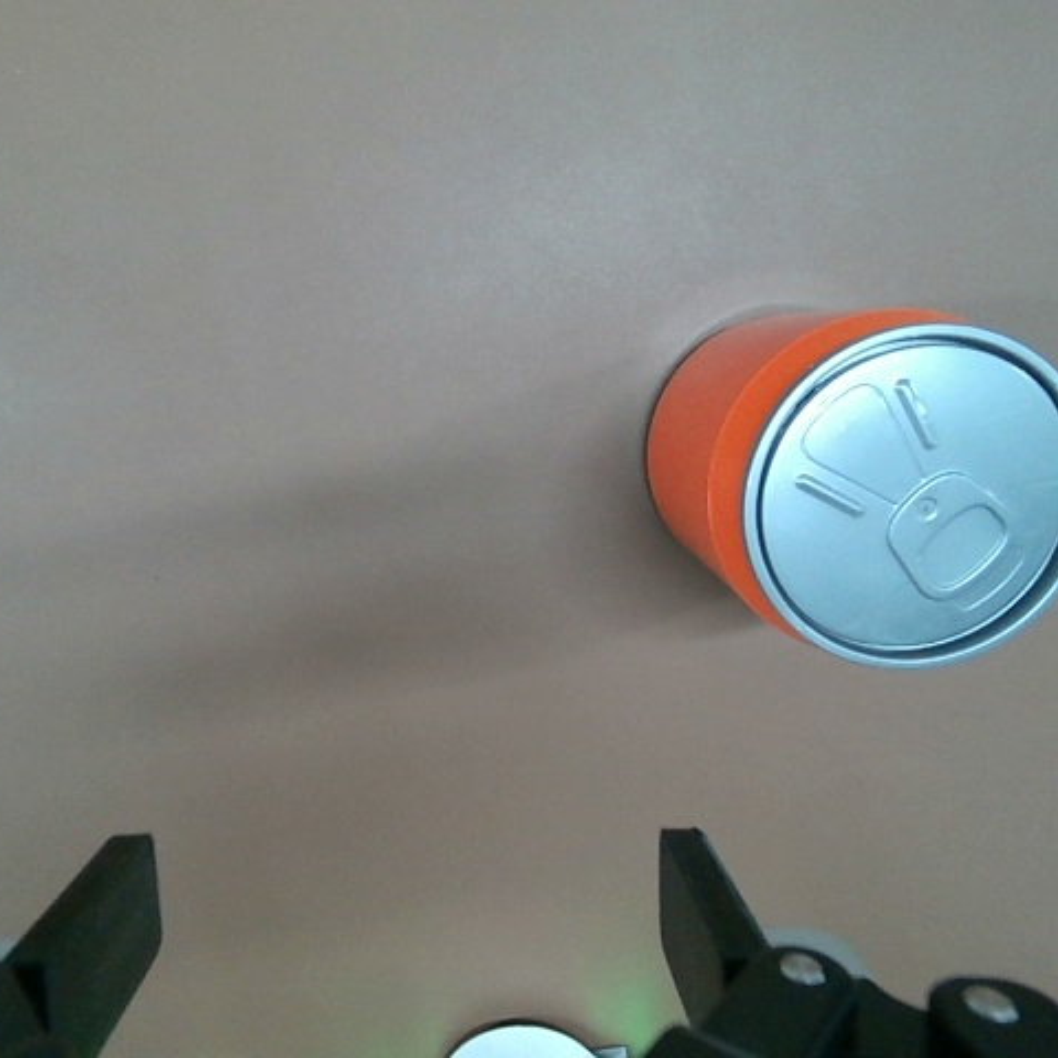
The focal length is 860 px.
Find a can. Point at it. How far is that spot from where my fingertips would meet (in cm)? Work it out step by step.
Where the fingertips would meet: at (409, 843), depth: about 16.4 cm
Can: at (884, 472), depth: about 39.4 cm
Forward = object depth - fingertip depth = 39.4 - 16.4 = 23.0 cm
Right of the fingertips: about 20.5 cm
Down from the fingertips: about -8.7 cm
Straight-line distance = sqrt(forward^2 + right^2 + down^2) = sqrt(23.0^2 + 20.5^2 + (-8.7)^2) = 32.0 cm
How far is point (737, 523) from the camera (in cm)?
41.0
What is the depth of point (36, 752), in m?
0.665
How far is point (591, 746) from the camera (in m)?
0.653
